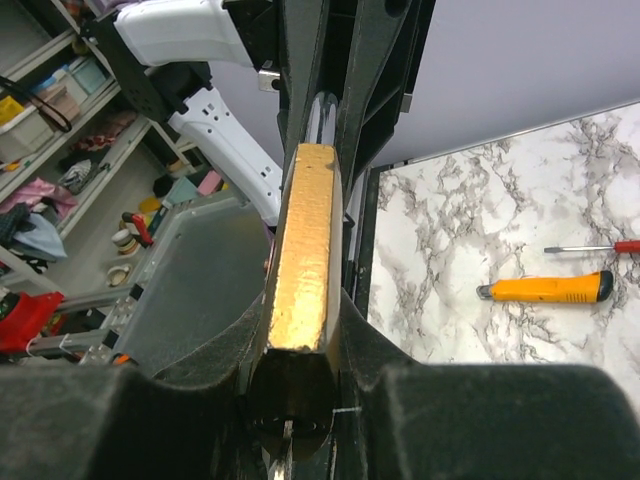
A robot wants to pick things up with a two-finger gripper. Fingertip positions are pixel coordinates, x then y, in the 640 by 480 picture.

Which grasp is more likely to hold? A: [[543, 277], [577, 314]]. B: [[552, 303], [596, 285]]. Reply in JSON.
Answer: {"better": "A", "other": "too_narrow"}

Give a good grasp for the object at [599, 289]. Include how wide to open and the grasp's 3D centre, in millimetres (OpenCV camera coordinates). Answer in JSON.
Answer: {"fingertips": [[556, 273], [567, 317]], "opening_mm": 62, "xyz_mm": [279, 60, 453]}

